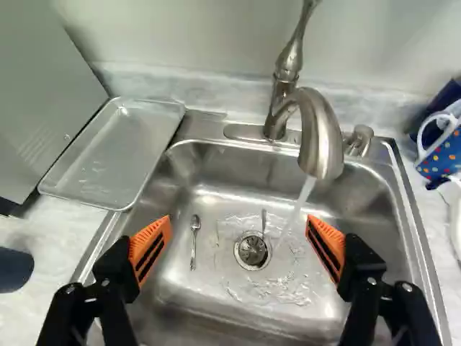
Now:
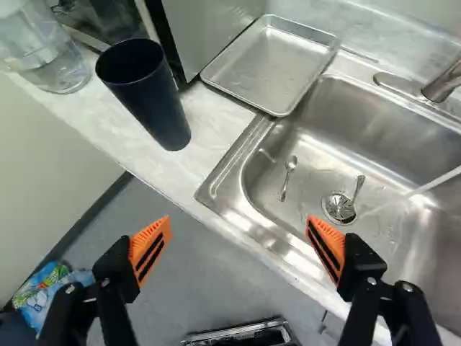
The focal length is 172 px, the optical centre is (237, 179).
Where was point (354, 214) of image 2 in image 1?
[266, 252]
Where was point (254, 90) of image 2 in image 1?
[105, 183]
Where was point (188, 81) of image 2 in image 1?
[21, 200]
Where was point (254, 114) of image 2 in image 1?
[106, 212]
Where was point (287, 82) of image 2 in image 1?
[139, 163]
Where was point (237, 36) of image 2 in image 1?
[81, 130]
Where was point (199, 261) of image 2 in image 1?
out of view
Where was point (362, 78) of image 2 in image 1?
[213, 135]
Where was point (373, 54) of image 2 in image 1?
[220, 108]
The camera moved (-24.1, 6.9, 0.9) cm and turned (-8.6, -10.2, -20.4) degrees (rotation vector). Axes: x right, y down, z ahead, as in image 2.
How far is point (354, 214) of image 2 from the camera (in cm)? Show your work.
Match in image 1: (266, 252)
Lens distortion: small
Without the rotation = (266, 252) rotated by (8.6, 10.2, 20.4) degrees = (273, 236)
Parallax in x = 273 - 354 = -81 px
Pixels from centre = 273 - 237 = 36 px
Depth = (focal length × move right - pixels from centre × move ahead) / parallax = (172 × (-24.1) - 36 × 0.9) / (-81) = (-4145.2 - 32.4) / (-81) = -4177.6 / (-81) = 51.6 cm
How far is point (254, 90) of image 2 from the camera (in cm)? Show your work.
Match in image 1: (105, 183)
Lens distortion: small
Without the rotation = (105, 183) rotated by (8.6, 10.2, 20.4) degrees = (156, 121)
Parallax in x = 156 - 254 = -98 px
Pixels from centre = 156 - 237 = -81 px
Depth = (focal length × move right - pixels from centre × move ahead) / parallax = (172 × (-24.1) - (-81) × 0.9) / (-98) = (-4145.2 - (-72.9)) / (-98) = -4072.3 / (-98) = 41.6 cm
